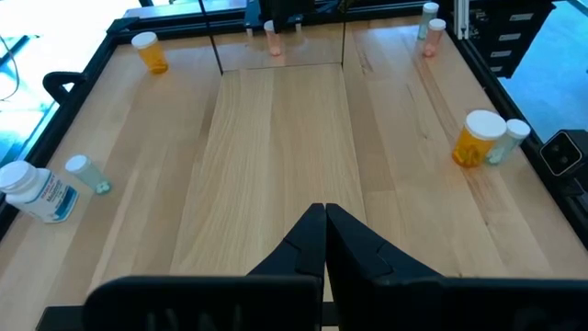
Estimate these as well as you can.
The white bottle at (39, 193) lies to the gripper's left.
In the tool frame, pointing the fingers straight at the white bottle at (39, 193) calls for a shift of 32.8 cm to the left and 9.7 cm down.
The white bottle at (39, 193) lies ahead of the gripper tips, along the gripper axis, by 23.3 cm.
